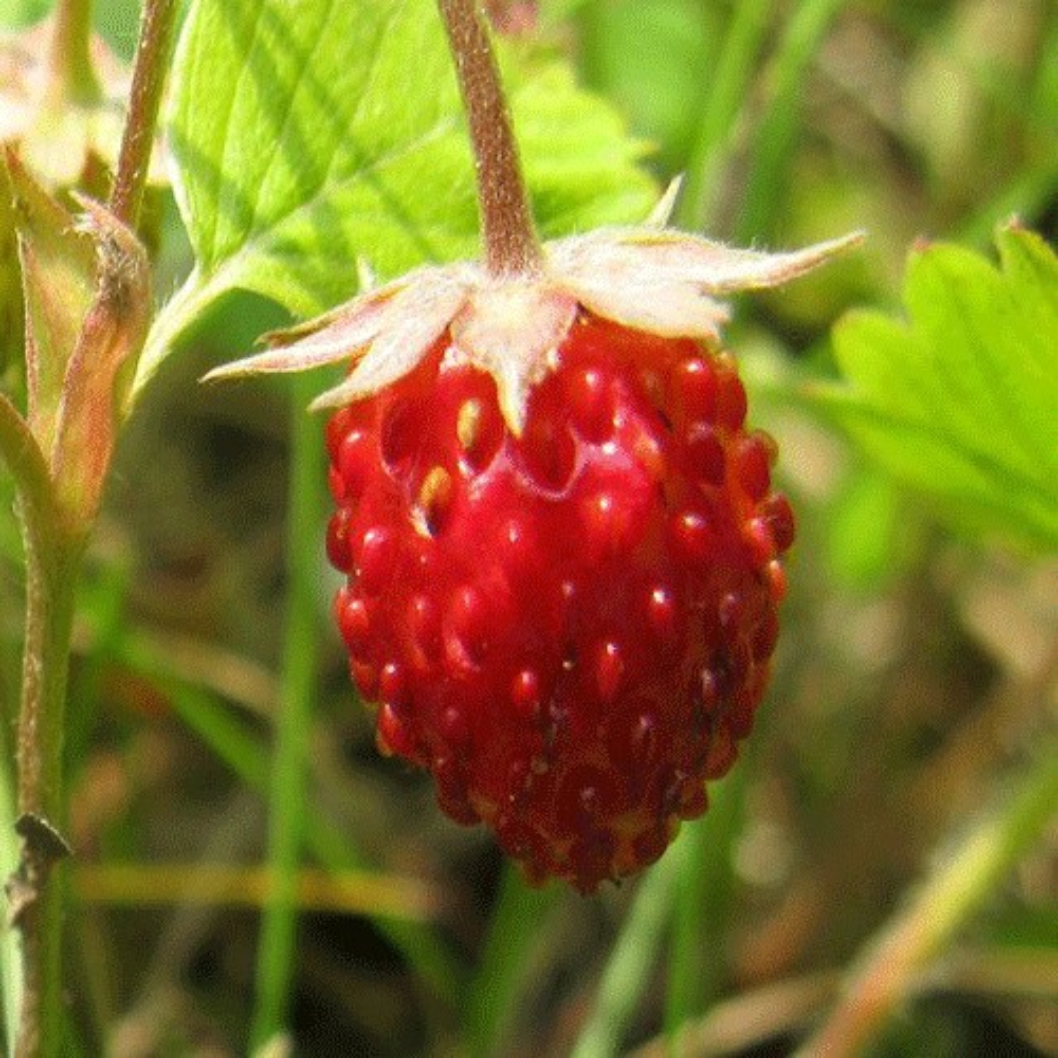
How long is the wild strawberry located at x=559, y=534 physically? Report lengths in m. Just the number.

0.016

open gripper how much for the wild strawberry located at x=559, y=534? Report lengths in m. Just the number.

0.011

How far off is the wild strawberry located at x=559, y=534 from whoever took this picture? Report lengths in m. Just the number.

0.077

